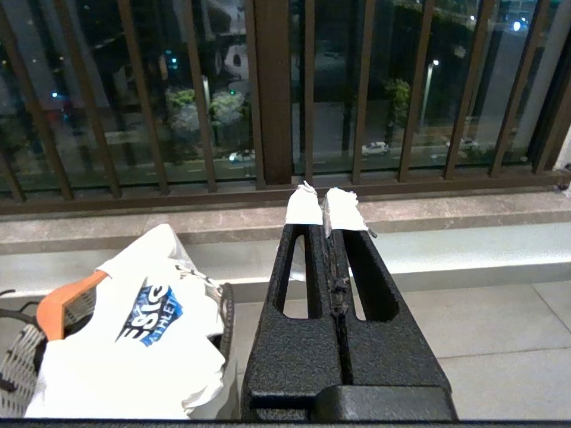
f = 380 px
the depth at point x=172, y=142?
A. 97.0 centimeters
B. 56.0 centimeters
A.
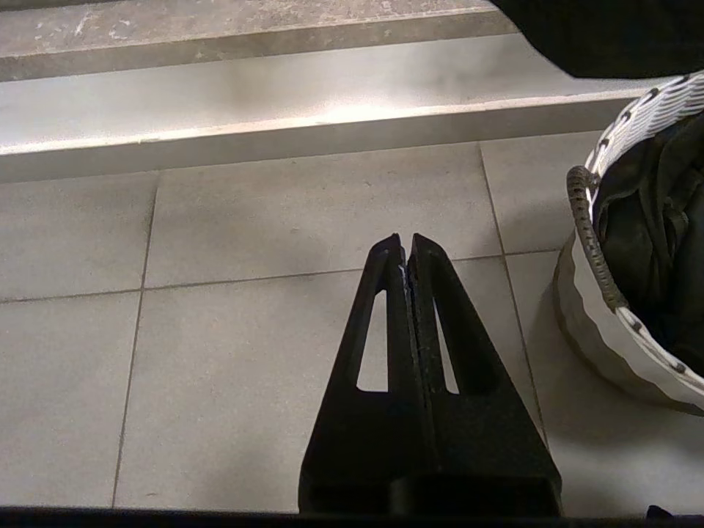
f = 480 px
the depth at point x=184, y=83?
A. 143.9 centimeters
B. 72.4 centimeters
B.
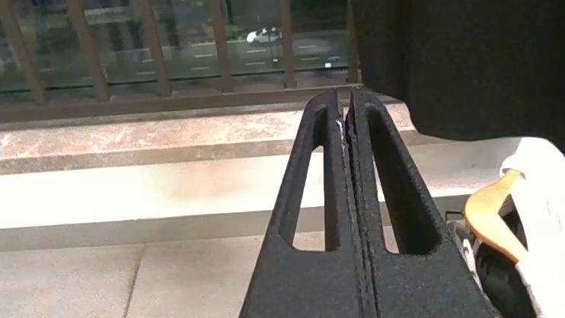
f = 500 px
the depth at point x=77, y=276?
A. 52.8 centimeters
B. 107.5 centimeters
B.
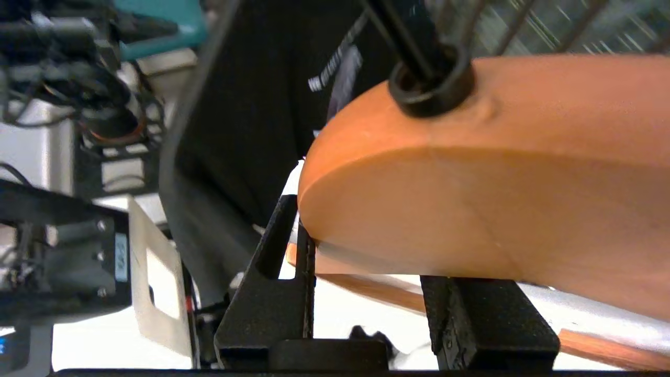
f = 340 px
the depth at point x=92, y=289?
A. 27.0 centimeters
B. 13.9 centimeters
A.
